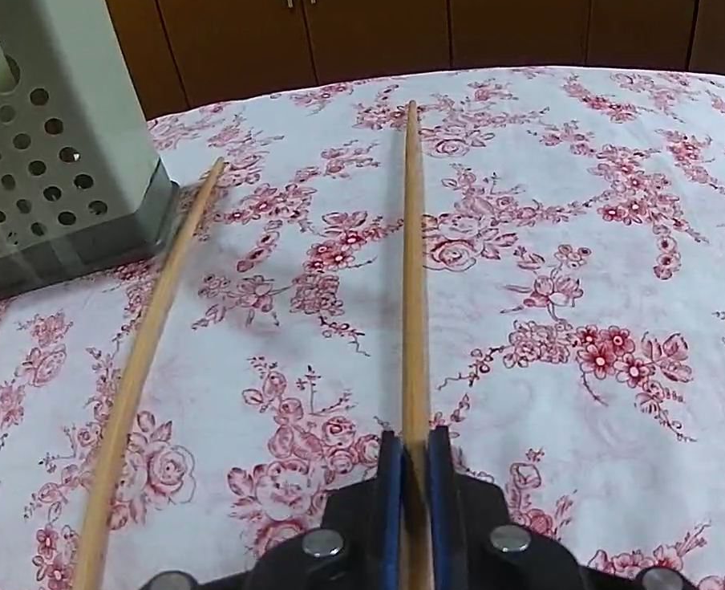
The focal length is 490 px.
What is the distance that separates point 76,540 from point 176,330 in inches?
3.32

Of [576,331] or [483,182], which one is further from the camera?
[483,182]

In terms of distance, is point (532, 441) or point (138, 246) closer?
point (532, 441)

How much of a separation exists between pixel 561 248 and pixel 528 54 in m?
1.320

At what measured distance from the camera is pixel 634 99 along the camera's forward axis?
25.9 centimetres

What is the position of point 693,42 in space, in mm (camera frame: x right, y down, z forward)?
(1012, -831, 1149)

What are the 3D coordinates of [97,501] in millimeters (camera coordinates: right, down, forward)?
(-85, 62, 128)

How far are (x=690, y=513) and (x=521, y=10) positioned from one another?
1380 millimetres

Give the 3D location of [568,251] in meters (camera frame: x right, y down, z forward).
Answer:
(0.076, -0.017, 0.173)

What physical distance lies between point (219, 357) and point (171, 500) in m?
0.052

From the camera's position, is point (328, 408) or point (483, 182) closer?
point (328, 408)

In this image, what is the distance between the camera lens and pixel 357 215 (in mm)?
204

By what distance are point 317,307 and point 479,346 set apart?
5.8 centimetres

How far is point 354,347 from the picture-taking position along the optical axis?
156 millimetres

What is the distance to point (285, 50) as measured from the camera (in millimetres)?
1207

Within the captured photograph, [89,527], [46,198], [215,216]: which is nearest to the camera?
[89,527]

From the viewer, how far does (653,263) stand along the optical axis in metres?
0.162

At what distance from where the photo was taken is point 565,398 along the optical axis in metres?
0.131

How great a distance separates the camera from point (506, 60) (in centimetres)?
125.1

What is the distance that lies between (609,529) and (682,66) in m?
1.672

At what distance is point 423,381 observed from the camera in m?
0.141

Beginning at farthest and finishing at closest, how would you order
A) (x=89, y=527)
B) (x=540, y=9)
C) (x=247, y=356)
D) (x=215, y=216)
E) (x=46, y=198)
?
(x=540, y=9), (x=215, y=216), (x=46, y=198), (x=247, y=356), (x=89, y=527)

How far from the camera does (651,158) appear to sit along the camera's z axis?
0.693ft
